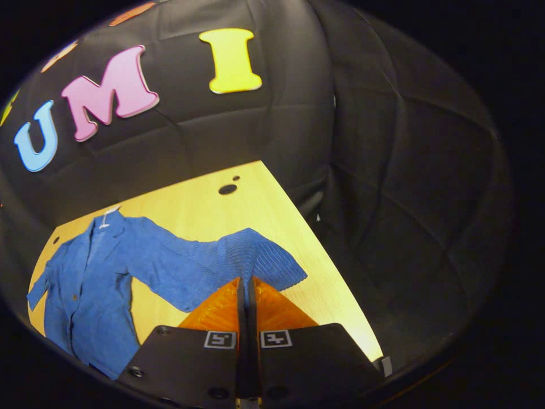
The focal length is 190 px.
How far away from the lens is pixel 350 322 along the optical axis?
0.569 ft

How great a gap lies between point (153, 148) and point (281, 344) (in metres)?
0.637

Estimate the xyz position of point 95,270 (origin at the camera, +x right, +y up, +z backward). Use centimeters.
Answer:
(-42.3, -18.4, -25.3)

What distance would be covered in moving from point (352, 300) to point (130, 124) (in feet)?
2.372

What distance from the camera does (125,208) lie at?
0.496m

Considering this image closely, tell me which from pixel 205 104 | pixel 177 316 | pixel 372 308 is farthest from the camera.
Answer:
pixel 372 308

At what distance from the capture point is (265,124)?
1.864 ft

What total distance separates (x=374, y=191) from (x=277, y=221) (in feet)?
1.430

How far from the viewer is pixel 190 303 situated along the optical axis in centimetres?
20.8

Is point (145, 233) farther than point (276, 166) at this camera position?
No

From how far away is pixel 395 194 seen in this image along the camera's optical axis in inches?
19.62

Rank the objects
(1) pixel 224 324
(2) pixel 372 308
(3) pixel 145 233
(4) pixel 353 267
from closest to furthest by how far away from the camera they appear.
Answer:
(1) pixel 224 324 → (3) pixel 145 233 → (2) pixel 372 308 → (4) pixel 353 267

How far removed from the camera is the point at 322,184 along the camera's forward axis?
84.8 cm

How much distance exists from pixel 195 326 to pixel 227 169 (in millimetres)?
616

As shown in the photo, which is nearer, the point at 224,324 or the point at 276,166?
the point at 224,324

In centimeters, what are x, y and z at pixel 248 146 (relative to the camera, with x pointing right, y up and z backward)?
(-7.7, 22.9, -60.4)

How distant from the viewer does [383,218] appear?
57.4 centimetres

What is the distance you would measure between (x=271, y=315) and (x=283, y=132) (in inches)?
25.14

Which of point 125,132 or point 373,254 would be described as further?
point 373,254

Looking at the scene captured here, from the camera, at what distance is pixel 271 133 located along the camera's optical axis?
0.597m

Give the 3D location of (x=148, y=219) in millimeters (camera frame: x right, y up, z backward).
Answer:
(-324, -44, -397)

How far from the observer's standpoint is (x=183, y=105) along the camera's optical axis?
42.4cm

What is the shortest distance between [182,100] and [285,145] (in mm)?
400
